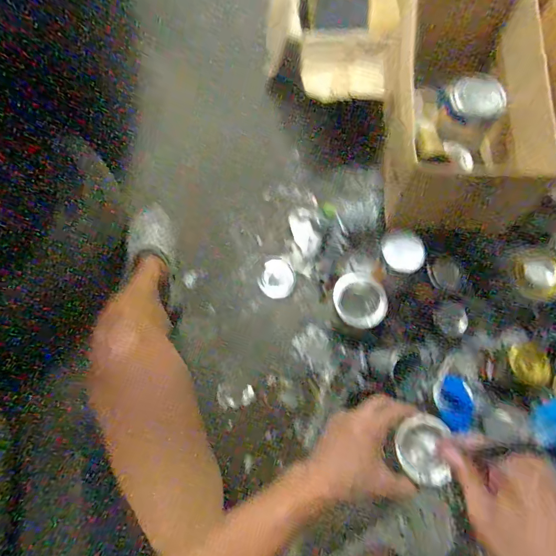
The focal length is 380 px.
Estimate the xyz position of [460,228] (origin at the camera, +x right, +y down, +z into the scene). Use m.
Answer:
(0.393, -0.107, 0.810)

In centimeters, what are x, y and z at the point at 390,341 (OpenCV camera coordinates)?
(25.0, 14.2, 83.7)

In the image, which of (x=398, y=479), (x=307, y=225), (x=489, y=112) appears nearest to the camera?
(x=398, y=479)

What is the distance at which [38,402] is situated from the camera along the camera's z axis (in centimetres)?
32.8

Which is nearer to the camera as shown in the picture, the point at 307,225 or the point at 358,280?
the point at 358,280

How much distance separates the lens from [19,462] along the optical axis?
0.31m

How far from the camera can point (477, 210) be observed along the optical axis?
0.79 m

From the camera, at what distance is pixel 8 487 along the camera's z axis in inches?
11.74

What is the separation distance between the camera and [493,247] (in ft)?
2.59

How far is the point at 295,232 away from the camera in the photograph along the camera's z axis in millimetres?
955

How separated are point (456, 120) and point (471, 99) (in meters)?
0.05

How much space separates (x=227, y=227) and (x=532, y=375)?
755 mm

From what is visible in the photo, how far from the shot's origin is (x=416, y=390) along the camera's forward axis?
79.0cm

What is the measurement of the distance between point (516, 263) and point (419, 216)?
0.710ft

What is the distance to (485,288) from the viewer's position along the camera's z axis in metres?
0.81

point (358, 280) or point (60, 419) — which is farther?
point (358, 280)

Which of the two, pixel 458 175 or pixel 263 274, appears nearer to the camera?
pixel 458 175

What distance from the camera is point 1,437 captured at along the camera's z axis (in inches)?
11.73

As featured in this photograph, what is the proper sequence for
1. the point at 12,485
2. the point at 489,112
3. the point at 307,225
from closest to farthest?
1. the point at 12,485
2. the point at 489,112
3. the point at 307,225

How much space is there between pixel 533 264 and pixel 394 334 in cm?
30.9

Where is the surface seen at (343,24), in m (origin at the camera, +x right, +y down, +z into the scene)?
(0.176, -0.676, 1.005)

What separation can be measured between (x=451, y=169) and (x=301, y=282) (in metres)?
0.41

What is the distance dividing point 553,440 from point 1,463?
83.5cm
